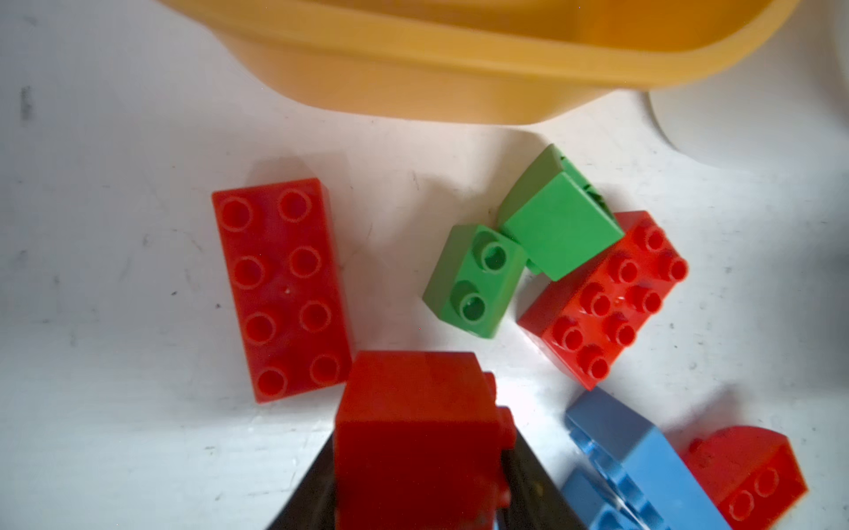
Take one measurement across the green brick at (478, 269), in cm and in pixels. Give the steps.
True size ≈ 3.1 cm
Endpoints: (454, 325), (495, 232)
Size in the image = √((495 − 454)² + (325 − 232)²) = 102 px
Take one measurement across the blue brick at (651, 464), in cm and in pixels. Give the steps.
True size ≈ 2.7 cm
Endpoints: (616, 494), (672, 448)
Size in the image = √((672 − 616)² + (494 − 448)²) = 72 px
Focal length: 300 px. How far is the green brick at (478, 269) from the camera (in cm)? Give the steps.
Depth = focal length × true size / size in the image = 300 × 3.1 / 102 = 9.1 cm
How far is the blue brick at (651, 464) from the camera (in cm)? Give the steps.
Depth = focal length × true size / size in the image = 300 × 2.7 / 72 = 11.2 cm
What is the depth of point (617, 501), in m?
0.14
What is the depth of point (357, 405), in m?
0.07
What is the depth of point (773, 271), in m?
0.16
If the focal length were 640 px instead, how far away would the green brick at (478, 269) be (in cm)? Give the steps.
Depth = focal length × true size / size in the image = 640 × 3.1 / 102 = 19.5 cm
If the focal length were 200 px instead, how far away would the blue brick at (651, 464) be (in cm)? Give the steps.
Depth = focal length × true size / size in the image = 200 × 2.7 / 72 = 7.5 cm
